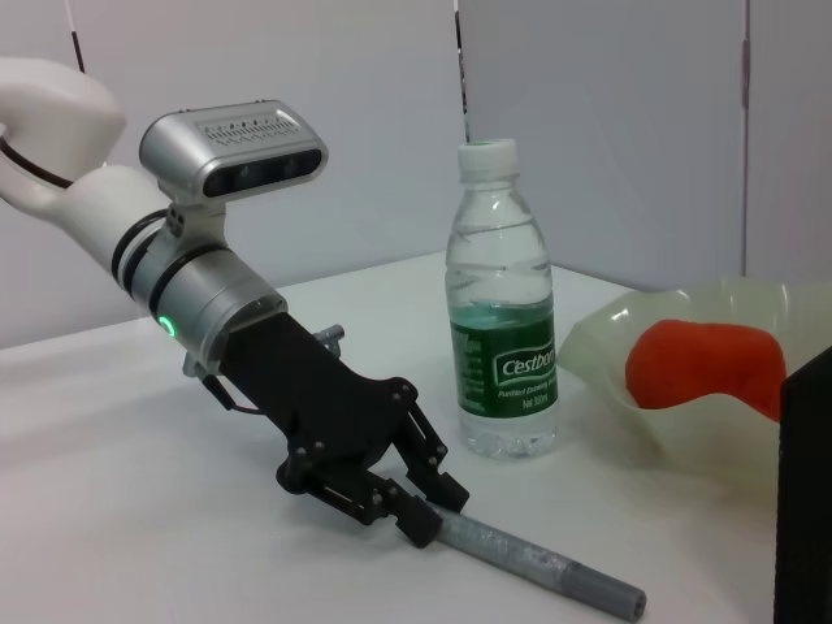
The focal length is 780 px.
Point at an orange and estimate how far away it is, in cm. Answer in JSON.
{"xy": [702, 365], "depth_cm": 42.1}
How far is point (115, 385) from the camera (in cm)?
64.7
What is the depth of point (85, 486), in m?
0.482
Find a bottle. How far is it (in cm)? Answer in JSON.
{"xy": [501, 324], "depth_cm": 42.2}
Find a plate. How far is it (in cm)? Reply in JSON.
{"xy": [611, 351], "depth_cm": 49.6}
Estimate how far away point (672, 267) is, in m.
0.694
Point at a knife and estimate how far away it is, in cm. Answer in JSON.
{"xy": [545, 572], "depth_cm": 34.1}
